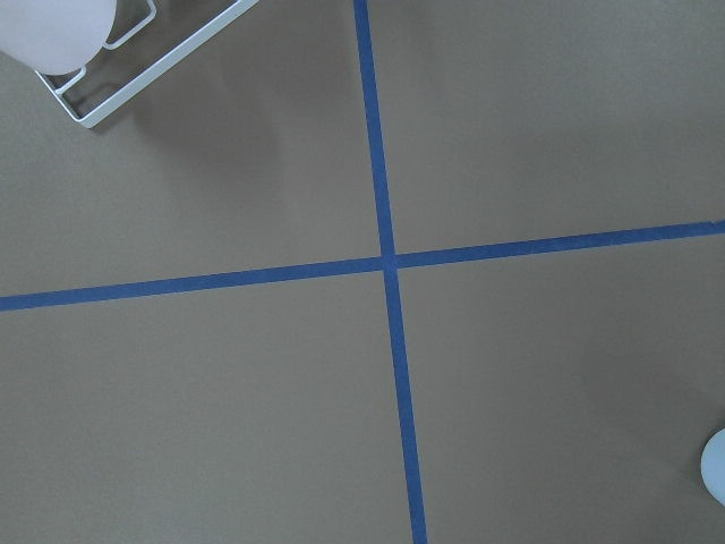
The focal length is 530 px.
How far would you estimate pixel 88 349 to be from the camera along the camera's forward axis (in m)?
0.373

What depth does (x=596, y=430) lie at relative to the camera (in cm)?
36.8

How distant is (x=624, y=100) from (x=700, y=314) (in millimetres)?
162

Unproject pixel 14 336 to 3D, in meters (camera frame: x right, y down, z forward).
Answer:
(-0.248, 0.043, 0.373)

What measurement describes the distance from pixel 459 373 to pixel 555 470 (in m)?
0.095

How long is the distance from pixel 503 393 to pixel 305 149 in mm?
223

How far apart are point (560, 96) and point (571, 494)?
0.282m

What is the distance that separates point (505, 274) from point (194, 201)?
0.748 feet

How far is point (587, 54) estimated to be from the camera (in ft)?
1.253

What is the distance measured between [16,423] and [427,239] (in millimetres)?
319

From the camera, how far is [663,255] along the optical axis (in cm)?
37.4

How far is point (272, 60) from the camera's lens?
0.381 metres

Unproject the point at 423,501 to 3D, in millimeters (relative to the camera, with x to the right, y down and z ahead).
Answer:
(42, 158, 367)

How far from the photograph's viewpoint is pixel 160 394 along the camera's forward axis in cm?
37.1

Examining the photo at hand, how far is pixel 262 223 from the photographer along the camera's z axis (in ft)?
1.232

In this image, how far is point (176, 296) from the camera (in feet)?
1.228

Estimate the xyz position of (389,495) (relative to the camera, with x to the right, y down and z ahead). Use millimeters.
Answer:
(18, 154, 368)

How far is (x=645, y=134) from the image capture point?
0.379m
